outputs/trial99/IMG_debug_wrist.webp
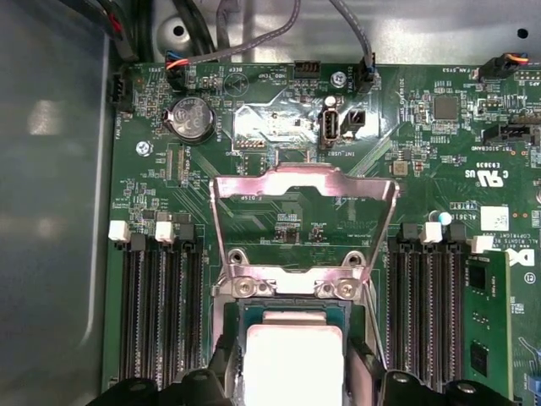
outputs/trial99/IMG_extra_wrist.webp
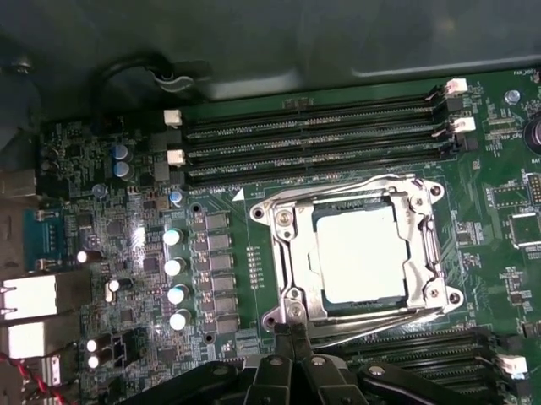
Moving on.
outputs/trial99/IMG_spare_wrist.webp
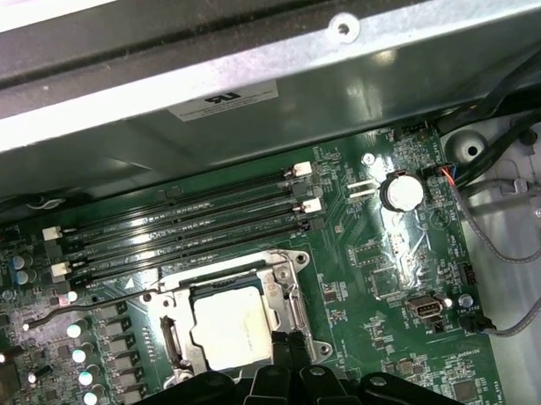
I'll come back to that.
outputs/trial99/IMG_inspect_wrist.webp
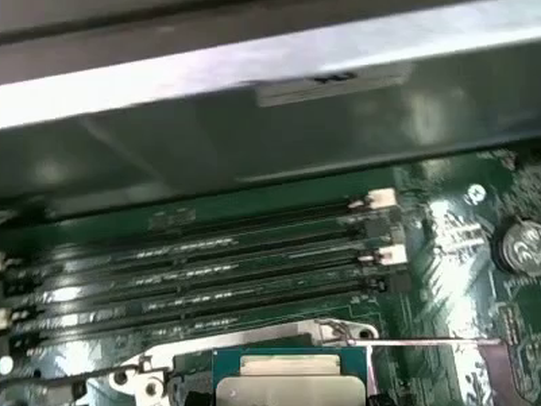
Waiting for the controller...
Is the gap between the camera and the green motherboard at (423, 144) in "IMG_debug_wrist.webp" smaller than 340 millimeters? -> yes
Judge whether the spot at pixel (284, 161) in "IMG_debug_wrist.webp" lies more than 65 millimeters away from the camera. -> yes
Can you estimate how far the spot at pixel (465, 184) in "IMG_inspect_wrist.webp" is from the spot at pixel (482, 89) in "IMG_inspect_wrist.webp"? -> It's about 89 millimeters.
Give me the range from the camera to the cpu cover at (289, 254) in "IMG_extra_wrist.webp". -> Roughly 167 millimeters from the viewpoint.
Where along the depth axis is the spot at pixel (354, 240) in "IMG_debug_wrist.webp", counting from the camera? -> I'd say 158 millimeters.
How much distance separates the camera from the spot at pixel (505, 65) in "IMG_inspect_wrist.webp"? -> Roughly 110 millimeters.
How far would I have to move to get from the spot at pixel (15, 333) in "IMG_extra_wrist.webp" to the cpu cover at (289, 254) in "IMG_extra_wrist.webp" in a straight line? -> Roughly 124 millimeters in a straight line.
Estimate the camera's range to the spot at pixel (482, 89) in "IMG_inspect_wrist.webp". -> Maybe 127 millimeters.
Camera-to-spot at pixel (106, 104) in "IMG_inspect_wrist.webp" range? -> The camera is 60 millimeters from the spot at pixel (106, 104) in "IMG_inspect_wrist.webp".
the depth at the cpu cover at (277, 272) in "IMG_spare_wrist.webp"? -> Around 197 millimeters.
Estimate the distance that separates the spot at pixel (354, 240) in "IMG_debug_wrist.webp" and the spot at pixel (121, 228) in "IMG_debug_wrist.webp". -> approx 105 millimeters
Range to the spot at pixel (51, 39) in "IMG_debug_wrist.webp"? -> That's 124 millimeters.
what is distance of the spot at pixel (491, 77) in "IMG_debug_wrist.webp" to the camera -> That's 158 millimeters.
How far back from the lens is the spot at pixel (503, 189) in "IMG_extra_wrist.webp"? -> Close to 177 millimeters.
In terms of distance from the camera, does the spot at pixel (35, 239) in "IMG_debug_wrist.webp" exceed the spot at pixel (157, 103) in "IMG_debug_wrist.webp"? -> no
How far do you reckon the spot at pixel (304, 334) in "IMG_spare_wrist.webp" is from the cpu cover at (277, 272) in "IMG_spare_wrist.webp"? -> Looks like 40 millimeters.
